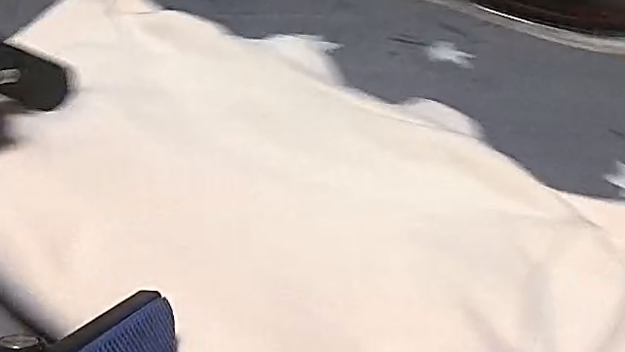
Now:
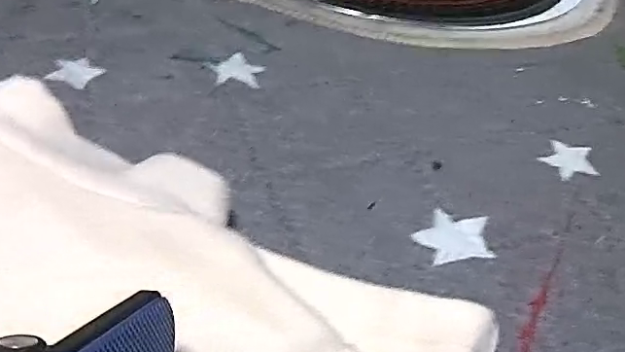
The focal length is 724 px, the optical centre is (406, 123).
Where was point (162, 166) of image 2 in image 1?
[428, 107]
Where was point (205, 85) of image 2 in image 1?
[425, 62]
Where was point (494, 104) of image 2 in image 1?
out of view
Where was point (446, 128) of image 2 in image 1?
[620, 110]
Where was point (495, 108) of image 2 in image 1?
out of view
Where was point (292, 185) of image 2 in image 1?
[514, 138]
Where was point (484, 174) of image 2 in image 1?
out of view
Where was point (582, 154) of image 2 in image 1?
out of view
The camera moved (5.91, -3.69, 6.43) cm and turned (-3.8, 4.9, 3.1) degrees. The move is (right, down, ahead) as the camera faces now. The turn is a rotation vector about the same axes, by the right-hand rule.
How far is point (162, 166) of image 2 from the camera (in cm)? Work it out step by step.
In image 1: (428, 107)
Lens distortion: too large to triangulate
Depth by eye ≈ 21.6 cm
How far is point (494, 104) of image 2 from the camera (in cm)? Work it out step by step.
In image 1: out of view, so can't triangulate
Depth by eye ≈ 31.2 cm
